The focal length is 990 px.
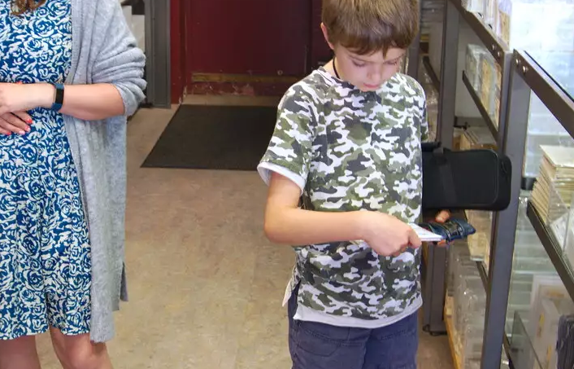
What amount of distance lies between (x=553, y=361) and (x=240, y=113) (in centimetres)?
501

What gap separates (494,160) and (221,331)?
77.4 inches

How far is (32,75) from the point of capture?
2.18m

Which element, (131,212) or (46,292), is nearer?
(46,292)

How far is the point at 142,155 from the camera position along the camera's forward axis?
231 inches

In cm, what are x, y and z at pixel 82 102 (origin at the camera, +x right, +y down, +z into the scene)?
(-45, -18, 218)

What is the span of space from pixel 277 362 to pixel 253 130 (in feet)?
10.2

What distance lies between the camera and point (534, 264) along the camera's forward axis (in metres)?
2.40

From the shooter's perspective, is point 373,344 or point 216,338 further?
point 216,338

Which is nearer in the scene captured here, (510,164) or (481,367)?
(510,164)

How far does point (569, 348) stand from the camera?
1874 millimetres

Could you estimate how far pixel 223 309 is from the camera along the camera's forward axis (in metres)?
3.85

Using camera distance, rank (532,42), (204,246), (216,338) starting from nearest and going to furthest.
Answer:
1. (532,42)
2. (216,338)
3. (204,246)

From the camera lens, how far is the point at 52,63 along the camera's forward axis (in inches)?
86.0

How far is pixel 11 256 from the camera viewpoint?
225 cm

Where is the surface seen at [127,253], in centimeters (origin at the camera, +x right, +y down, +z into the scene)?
(-71, 31, 436)

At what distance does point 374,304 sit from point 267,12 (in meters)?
5.24

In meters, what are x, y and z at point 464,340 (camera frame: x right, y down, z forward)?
(0.54, 0.48, 3.09)

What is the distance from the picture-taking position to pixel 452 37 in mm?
3498

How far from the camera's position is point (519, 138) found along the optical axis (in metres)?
2.21

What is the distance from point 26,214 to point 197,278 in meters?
1.94

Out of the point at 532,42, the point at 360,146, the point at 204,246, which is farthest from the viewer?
the point at 204,246

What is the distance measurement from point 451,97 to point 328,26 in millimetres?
1854
